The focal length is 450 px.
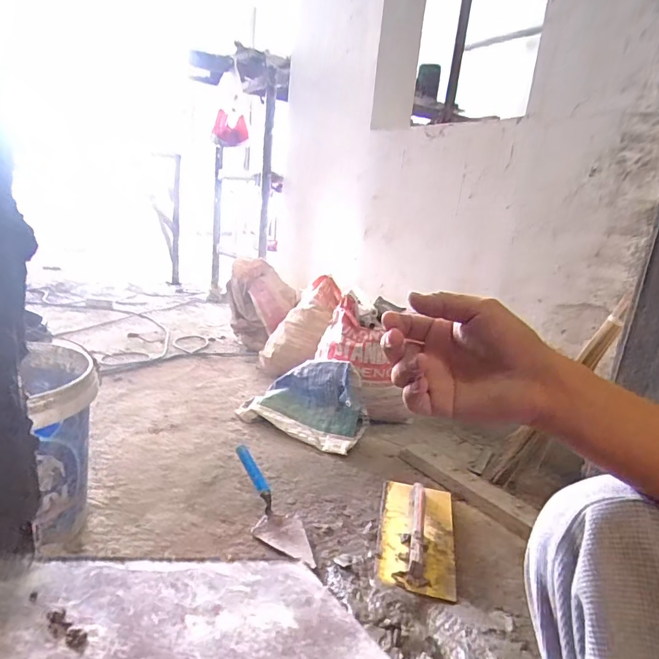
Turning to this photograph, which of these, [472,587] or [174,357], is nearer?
[472,587]

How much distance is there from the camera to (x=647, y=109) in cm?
100.7

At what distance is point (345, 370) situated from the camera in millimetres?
1268

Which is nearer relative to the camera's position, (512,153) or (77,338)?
(512,153)

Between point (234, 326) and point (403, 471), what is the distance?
1097 millimetres

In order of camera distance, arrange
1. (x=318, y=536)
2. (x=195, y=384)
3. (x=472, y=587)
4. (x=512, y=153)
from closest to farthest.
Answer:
(x=472, y=587) < (x=318, y=536) < (x=512, y=153) < (x=195, y=384)

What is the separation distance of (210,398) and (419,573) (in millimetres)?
918

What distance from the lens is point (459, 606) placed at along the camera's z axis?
0.759m

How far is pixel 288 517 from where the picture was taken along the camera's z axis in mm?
962

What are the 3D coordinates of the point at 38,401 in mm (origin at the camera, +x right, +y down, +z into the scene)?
(-455, 113, 704)

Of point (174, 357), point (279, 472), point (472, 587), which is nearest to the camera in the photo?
point (472, 587)

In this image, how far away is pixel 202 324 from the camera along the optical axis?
7.613 feet

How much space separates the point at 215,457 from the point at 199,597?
0.993m

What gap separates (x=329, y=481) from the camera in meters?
1.105

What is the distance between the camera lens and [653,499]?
0.303 m

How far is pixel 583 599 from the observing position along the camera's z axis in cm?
28.8

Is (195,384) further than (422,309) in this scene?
Yes

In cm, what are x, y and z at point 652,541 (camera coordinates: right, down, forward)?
(21.1, 13.8, 29.4)

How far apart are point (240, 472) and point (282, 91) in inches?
72.44

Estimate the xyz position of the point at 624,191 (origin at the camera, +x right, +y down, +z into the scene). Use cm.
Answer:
(68.5, -32.0, 104.7)

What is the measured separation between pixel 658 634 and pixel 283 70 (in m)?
2.128

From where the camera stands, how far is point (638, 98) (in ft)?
3.327

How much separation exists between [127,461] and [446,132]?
4.278 feet
